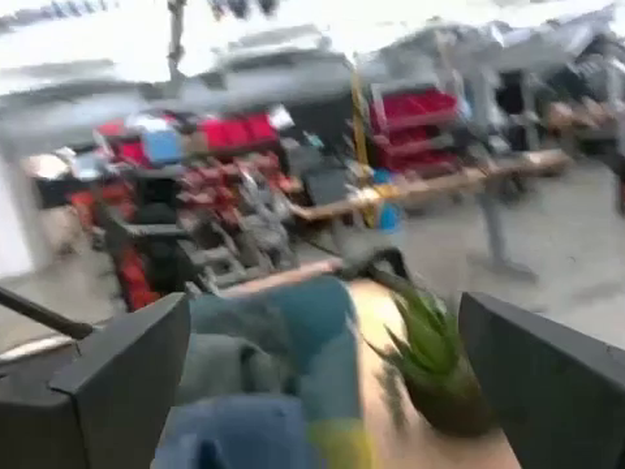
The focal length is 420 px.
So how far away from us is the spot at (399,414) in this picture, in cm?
40.0 cm
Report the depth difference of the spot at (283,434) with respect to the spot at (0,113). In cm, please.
-442.2 cm
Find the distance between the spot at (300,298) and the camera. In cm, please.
47.8 cm
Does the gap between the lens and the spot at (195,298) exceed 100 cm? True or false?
False
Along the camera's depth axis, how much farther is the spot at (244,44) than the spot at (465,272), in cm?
190.7 cm
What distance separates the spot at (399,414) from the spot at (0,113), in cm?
595.0 cm
